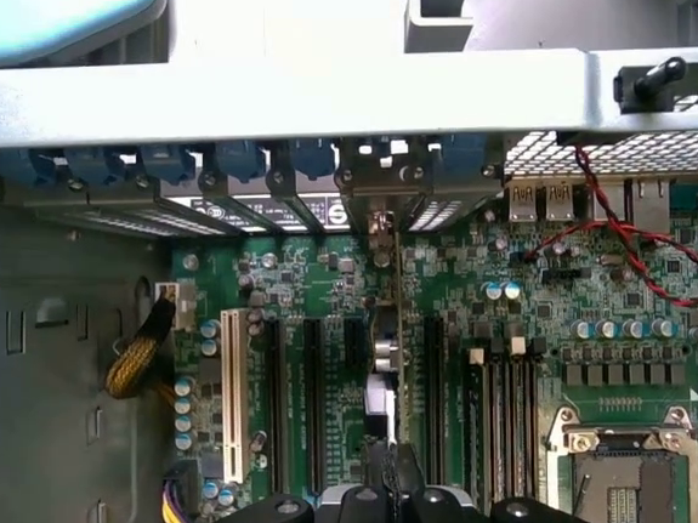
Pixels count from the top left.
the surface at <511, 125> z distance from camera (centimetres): 9.8
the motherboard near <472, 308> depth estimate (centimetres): 24.5
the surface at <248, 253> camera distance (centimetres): 25.2
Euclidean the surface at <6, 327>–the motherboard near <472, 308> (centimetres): 19.7
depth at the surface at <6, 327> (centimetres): 14.5
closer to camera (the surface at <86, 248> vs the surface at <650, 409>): surface at <86, 248>
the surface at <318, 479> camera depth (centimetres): 24.3
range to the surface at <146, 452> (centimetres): 23.1
